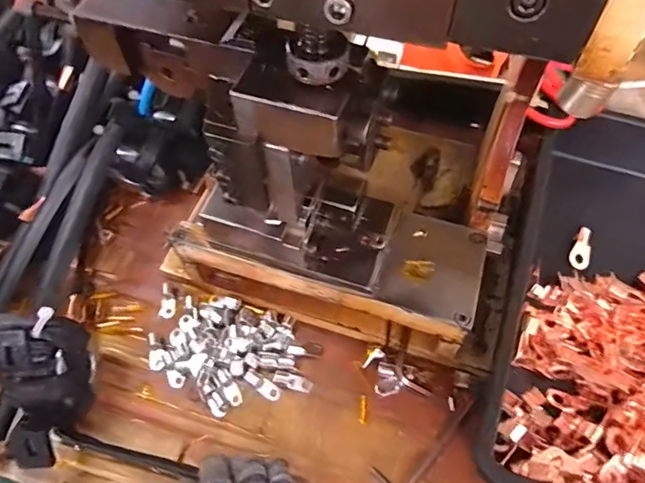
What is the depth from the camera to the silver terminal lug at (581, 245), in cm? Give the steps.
Edge pixels: (584, 226), (577, 270)
True size across the view ≈ 4.2 cm
Size in the image = √((584 − 577)² + (270 − 226)²) = 45 px
Focal length ≈ 480 px
Depth = focal length × true size / size in the image = 480 × 4.2 / 45 = 44.8 cm
